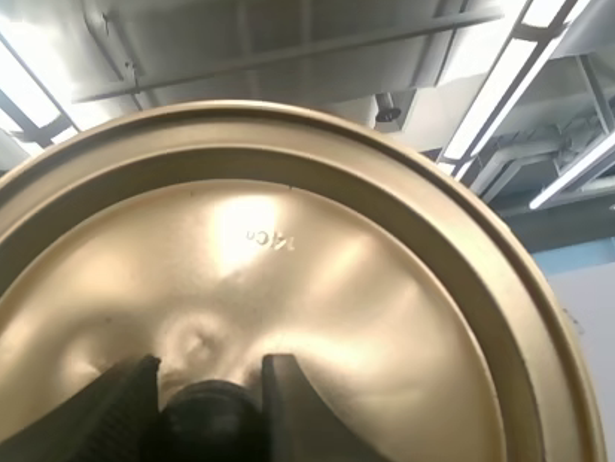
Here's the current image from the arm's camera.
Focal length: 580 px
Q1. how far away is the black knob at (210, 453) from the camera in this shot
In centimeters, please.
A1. 11.3 centimeters

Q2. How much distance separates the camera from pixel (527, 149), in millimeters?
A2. 4252 millimeters

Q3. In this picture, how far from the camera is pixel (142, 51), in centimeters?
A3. 202.2 centimeters

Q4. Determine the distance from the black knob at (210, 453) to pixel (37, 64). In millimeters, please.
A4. 2153 millimeters

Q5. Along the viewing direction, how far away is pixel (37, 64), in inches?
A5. 77.1 inches

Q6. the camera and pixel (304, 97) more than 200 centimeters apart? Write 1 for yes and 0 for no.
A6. 1

